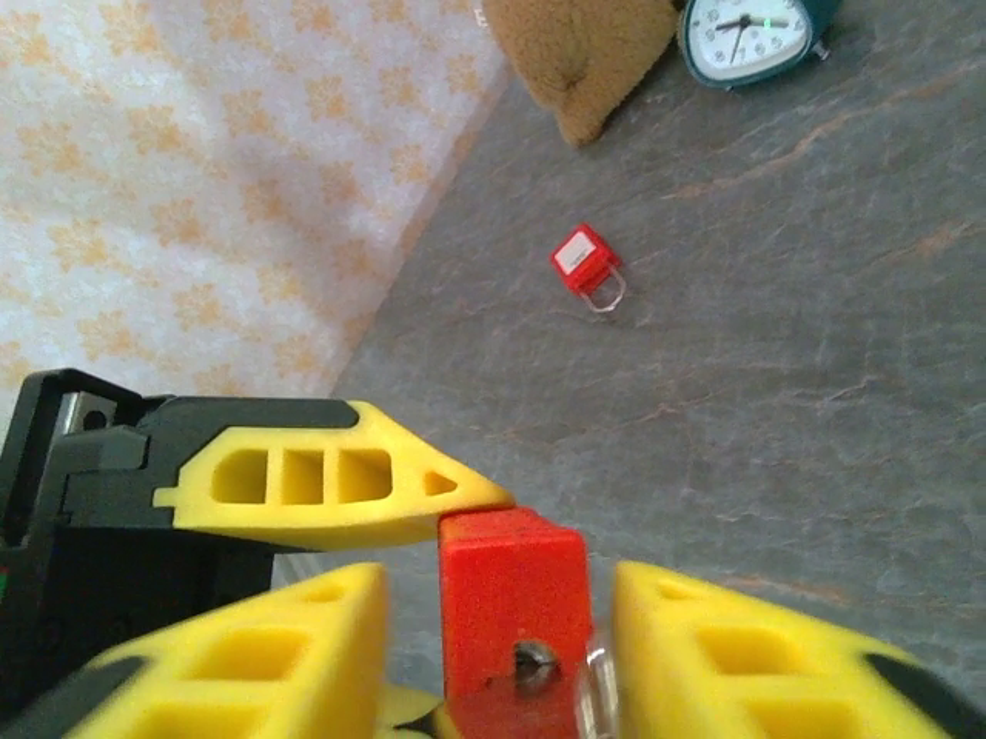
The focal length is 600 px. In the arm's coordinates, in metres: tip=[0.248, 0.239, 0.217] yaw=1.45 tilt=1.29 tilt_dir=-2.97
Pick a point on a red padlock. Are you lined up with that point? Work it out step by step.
Red padlock: at (583, 260)
Spot straight below the gripper: (501, 590)
Gap right in the image ≈ -0.087 m, ignoring height (the point only appears right of the landing spot because of the viewpoint)
Gap up in the image ≈ 0.302 m
Image right, in the arm's axes = (cos(yaw), sin(yaw)) = (cos(1.45), sin(1.45)) = (0.121, 0.993)
Image up, in the arm's axes = (-sin(yaw), cos(yaw)) = (-0.993, 0.121)
Move = gap right × image right + gap up × image up = -0.087 × (0.121, 0.993) + 0.302 × (-0.993, 0.121) = (-0.310, -0.050) m
Goal = tip + move = (0.248, 0.239) + (-0.310, -0.050) = (-0.062, 0.189) m
Distance to move = √((-0.310)² + (-0.050)²) = 0.314 m
Lined up (within 0.02 m)? 0.314 ≥ 0.02, so no
